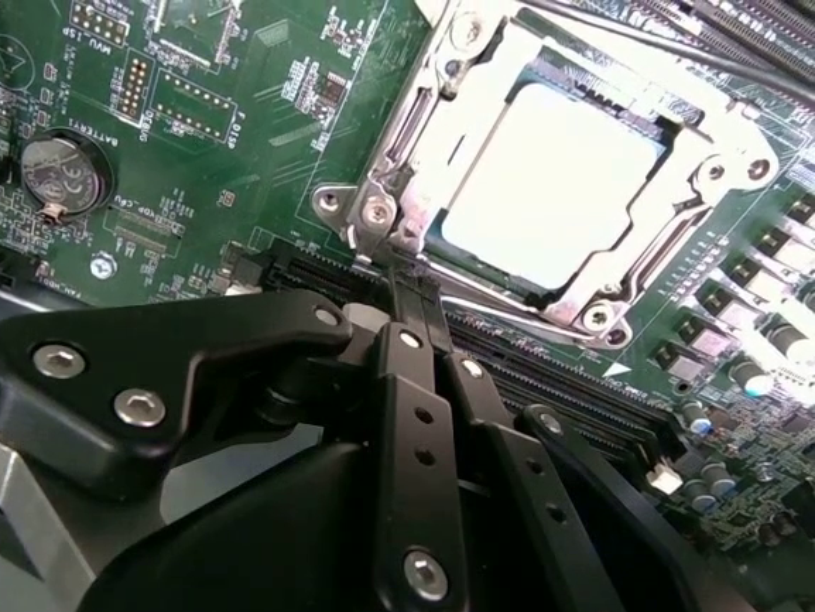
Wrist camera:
What does the round coin battery measure across?
2.3 cm.
How far is the round coin battery at (62, 173) away from the cpu cover at (646, 270)?
15.7 cm.
the depth at the cpu cover?
15.1 cm.
